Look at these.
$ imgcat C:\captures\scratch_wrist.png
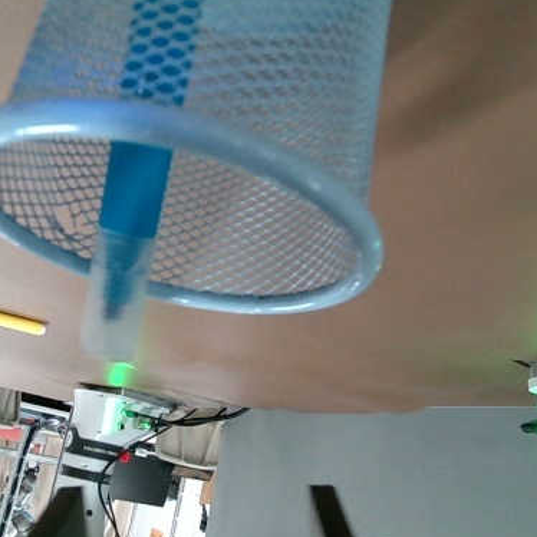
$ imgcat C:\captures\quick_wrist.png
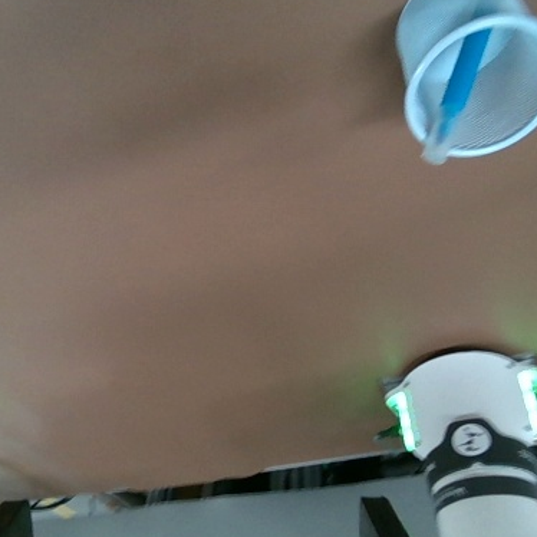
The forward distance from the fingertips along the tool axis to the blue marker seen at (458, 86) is 21.4 cm.
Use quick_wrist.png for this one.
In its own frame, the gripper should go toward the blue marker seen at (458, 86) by 15.9 cm to the right and 17.8 cm up.
